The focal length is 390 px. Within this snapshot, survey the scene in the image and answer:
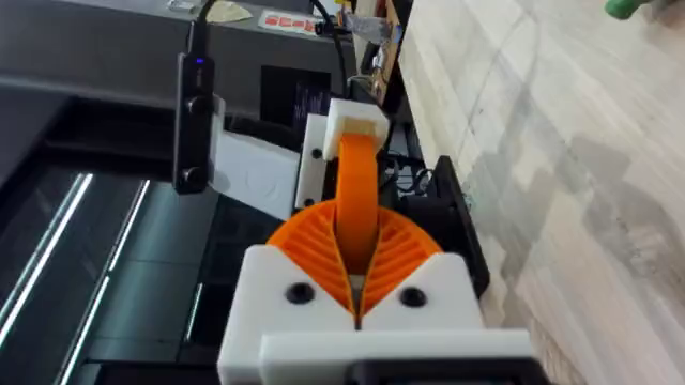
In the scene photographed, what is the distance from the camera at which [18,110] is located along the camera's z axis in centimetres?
306.5

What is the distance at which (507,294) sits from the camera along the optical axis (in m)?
0.346

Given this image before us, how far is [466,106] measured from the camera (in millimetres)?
483

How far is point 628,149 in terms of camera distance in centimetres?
23.5

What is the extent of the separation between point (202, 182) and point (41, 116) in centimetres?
358.7

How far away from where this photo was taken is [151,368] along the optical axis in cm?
176.1

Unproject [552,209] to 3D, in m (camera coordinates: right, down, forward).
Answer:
(0.157, 0.017, 0.299)

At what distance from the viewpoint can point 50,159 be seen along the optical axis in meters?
3.036

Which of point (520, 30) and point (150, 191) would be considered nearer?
point (520, 30)

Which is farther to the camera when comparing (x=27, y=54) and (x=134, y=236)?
(x=134, y=236)

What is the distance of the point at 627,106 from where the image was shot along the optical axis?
0.239 metres

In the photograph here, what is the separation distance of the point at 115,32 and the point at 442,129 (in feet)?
10.571

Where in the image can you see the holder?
(348, 122)

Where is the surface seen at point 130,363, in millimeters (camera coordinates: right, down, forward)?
(-987, 804, 1778)

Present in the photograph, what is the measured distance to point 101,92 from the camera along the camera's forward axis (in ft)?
10.474

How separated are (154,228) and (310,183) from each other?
424.2cm

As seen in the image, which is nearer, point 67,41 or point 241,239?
point 67,41

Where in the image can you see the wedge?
(356,193)

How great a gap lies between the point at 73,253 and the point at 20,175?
2.716 ft
